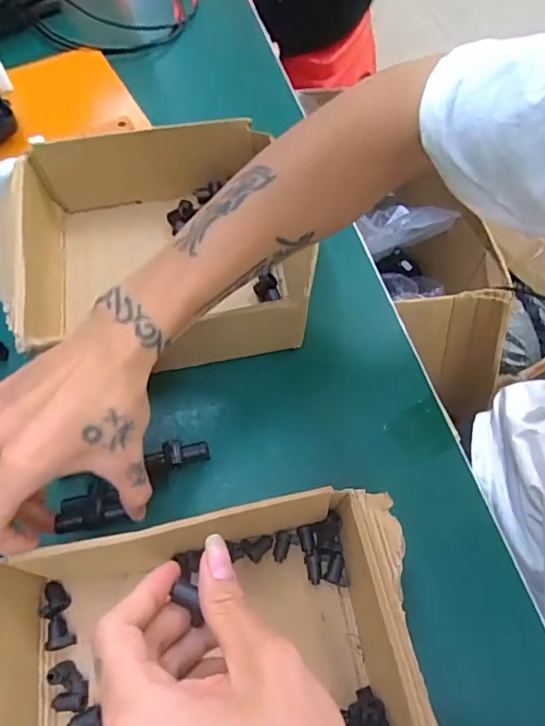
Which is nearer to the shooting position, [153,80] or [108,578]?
[108,578]

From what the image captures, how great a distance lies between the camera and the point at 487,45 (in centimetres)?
28.7

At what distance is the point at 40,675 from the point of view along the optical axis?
0.319m

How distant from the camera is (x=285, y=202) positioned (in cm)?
30.1

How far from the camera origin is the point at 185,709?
0.537 feet

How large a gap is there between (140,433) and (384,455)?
0.194 m

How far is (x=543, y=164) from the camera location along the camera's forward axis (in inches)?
10.54

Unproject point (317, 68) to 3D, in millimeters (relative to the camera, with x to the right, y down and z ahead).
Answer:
(102, -597, 1058)

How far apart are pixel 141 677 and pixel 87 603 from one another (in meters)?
0.191

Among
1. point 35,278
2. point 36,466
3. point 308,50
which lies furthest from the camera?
point 308,50

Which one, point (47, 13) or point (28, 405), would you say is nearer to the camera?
point (28, 405)

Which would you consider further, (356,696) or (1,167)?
(1,167)

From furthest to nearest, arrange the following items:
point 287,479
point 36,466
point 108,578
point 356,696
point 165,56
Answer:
point 165,56, point 287,479, point 108,578, point 356,696, point 36,466

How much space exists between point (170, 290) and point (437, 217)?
0.544 m

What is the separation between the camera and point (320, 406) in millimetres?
412

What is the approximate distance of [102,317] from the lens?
29.8 centimetres

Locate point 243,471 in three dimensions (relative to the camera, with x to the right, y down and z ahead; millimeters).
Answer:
(-20, 88, 394)

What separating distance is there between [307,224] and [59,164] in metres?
0.285

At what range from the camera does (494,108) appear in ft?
0.875

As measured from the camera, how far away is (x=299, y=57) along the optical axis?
40.78 inches

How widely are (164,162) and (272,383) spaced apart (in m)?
0.236

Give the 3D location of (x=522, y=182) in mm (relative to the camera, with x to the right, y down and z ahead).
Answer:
(147, -103, 282)

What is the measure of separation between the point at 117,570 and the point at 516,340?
0.836 metres
